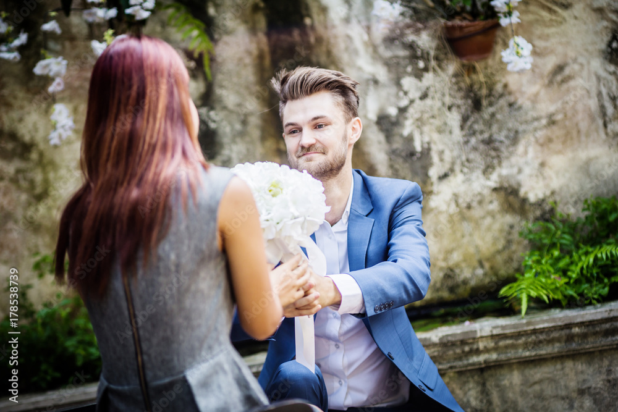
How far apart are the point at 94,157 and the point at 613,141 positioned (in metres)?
4.17

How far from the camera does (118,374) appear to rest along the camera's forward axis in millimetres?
1383

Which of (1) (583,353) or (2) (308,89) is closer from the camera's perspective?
(2) (308,89)

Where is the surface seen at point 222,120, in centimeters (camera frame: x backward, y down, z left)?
(-380, -72, 73)

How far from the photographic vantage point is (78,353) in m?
3.17

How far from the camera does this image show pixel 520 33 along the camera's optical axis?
3855 mm

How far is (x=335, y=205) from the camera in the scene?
259cm

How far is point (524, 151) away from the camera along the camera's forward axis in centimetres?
388

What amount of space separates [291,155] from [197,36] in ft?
5.49

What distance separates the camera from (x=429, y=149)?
390 cm

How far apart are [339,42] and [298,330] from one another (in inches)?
104

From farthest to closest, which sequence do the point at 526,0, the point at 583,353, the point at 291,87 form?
the point at 526,0
the point at 583,353
the point at 291,87

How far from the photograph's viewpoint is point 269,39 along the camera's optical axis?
3.83 m

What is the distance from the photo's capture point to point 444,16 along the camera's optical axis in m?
3.80

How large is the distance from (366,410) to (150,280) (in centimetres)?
146

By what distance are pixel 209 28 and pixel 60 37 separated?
46.9 inches

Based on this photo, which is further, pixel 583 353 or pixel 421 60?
pixel 421 60

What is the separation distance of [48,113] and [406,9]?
10.2 ft

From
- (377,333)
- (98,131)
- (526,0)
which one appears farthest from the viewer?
(526,0)

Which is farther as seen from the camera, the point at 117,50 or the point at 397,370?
the point at 397,370

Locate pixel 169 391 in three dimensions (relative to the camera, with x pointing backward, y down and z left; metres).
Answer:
(-1.32, 0.55, 0.41)

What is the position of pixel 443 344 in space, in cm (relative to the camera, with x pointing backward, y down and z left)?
(-313, 96, -94)

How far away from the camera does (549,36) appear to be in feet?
12.7
